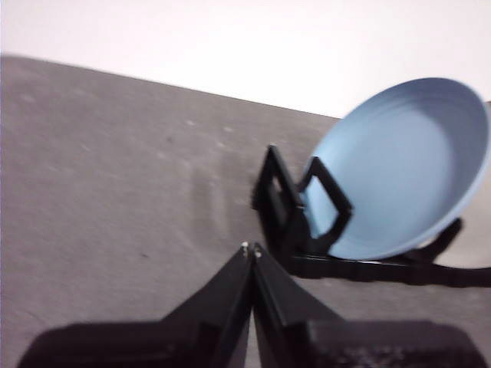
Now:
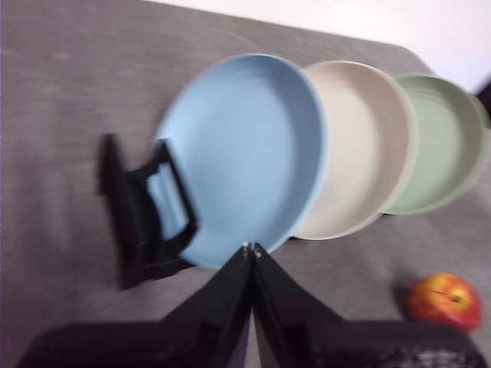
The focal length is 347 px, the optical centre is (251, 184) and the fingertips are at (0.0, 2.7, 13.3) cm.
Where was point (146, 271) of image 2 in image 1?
[296, 261]
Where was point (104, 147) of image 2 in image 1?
[266, 157]
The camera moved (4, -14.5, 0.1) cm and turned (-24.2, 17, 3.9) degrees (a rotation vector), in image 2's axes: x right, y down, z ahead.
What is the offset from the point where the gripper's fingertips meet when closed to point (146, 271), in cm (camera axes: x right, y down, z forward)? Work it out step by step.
In image 1: (296, 261)
Lens distortion: small
Without the rotation = (296, 261) rotated by (24.2, -17, -3.9) degrees = (191, 112)
Parallax in y = 112 - 271 = -159 px
Pixels from centre = 112 - 184 = -72 px
Depth = (focal length × move down - pixels from centre × move ahead) / parallax = (347 × (-14.5) - (-72) × 0.1) / (-159) = (-5031.5 - (-7.2)) / (-159) = -5024.3 / (-159) = 31.6 cm
Right of the camera ≈ -9.4 cm
Down from the camera ≈ 7.9 cm
From the fingertips = (right, down, depth) - fingertips = (-9.4, 7.9, 31.6) - (0.0, 2.7, 13.3) = (-9.4, 5.2, 18.3) cm
Would closing now pinch that exact spot? no
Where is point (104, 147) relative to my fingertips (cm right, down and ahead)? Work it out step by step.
In image 1: (266, 157)
Lens distortion: small
Without the rotation = (266, 157) rotated by (24.2, -17, -3.9) degrees = (146, -8)
Parallax in y = -8 - 147 = -155 px
Pixels from centre = -8 - 184 = -192 px
Depth = (focal length × move down - pixels from centre × move ahead) / parallax = (347 × (-14.5) - (-192) × 0.1) / (-155) = (-5031.5 - (-19.2)) / (-155) = -5012.3 / (-155) = 32.3 cm
Right of the camera ≈ -13.5 cm
Down from the camera ≈ -3.4 cm
From the fingertips = (right, down, depth) - fingertips = (-13.5, -3.4, 32.3) - (0.0, 2.7, 13.3) = (-13.5, -6.1, 19.0) cm
Would closing now pinch that exact spot? no
